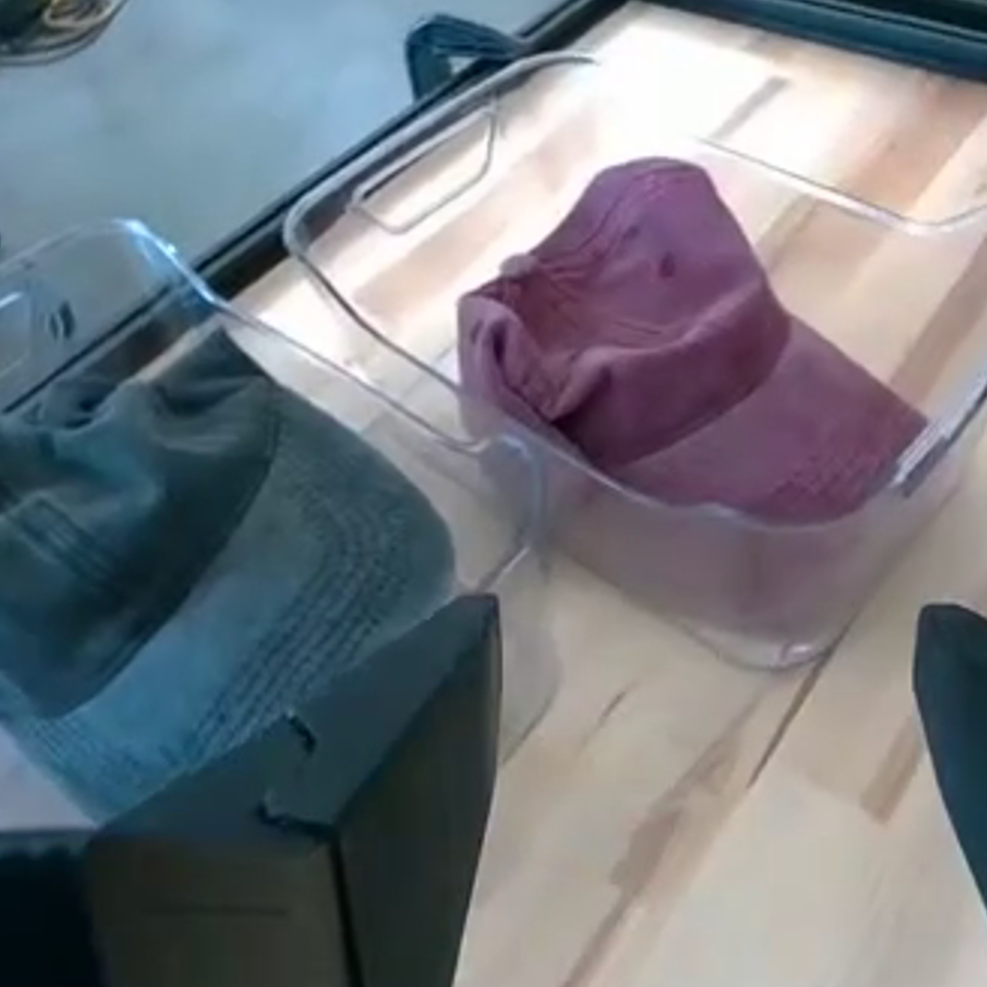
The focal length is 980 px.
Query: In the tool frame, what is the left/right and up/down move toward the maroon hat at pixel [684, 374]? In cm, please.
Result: 0.8 centimeters to the right / 3.3 centimeters down
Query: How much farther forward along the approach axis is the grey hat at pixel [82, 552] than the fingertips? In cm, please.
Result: 16.8 centimeters
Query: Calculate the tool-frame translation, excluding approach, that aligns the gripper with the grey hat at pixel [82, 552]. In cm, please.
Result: 17.5 centimeters to the left / 6.6 centimeters down
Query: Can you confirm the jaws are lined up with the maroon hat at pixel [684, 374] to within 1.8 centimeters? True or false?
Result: False
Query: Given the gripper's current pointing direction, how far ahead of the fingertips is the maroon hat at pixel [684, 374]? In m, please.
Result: 0.251 meters
